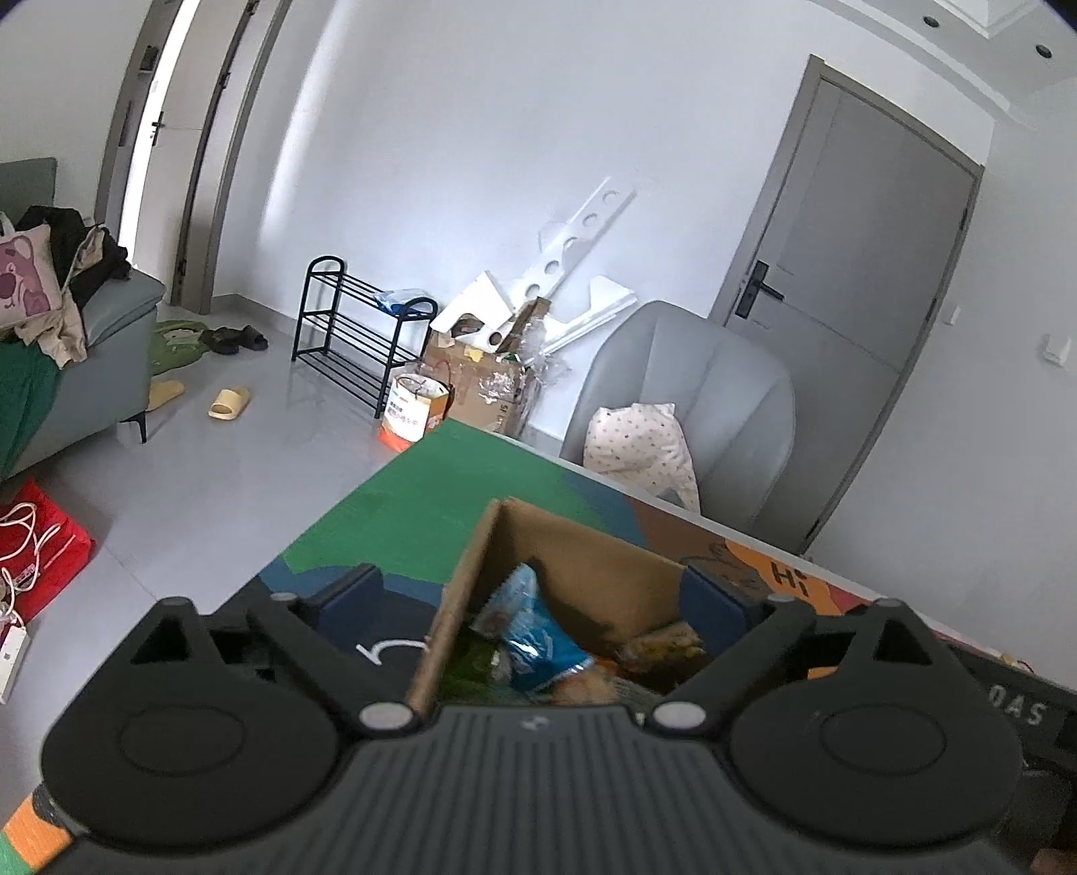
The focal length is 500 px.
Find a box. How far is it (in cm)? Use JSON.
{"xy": [491, 396], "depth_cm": 181.3}
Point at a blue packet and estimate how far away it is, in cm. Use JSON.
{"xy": [544, 654], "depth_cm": 23.7}
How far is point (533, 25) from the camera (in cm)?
150.4
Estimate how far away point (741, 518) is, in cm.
97.7
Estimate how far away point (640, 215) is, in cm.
171.6
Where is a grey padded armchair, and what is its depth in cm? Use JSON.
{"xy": [731, 390], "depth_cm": 103.4}
